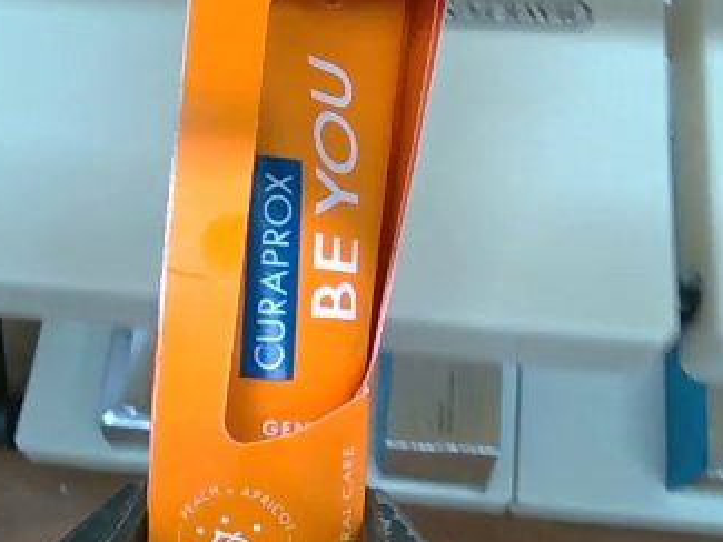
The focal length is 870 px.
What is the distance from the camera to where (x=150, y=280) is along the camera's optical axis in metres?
0.199

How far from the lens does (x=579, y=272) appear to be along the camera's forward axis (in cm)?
20.1

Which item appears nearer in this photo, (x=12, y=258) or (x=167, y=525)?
(x=167, y=525)

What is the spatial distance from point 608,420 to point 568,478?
3.3cm

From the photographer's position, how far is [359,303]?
0.414ft

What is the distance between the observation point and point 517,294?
0.199m

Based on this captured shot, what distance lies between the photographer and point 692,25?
9.14 inches

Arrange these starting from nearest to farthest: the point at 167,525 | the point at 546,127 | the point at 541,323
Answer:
1. the point at 167,525
2. the point at 541,323
3. the point at 546,127

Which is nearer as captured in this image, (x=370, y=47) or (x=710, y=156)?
(x=370, y=47)

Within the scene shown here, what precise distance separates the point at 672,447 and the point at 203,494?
315 mm

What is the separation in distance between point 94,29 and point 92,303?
0.251 ft

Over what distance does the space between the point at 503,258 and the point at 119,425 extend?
0.686 ft

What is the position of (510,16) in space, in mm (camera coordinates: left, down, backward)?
(-38, -65, -232)

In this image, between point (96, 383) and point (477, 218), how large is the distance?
25.1cm

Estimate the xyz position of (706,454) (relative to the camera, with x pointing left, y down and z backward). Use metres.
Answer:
(-0.139, 0.074, -0.353)

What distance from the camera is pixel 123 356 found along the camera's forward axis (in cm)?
36.5

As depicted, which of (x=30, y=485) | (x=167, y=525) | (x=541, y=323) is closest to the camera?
(x=167, y=525)

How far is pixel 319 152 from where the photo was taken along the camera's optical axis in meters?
0.125

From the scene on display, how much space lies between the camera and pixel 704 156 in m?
0.215

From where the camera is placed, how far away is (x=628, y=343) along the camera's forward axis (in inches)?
7.69

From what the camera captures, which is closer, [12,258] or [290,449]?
[290,449]

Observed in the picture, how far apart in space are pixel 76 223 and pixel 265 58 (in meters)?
0.100

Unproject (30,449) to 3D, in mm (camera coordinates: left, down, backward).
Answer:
(153, 82, -385)
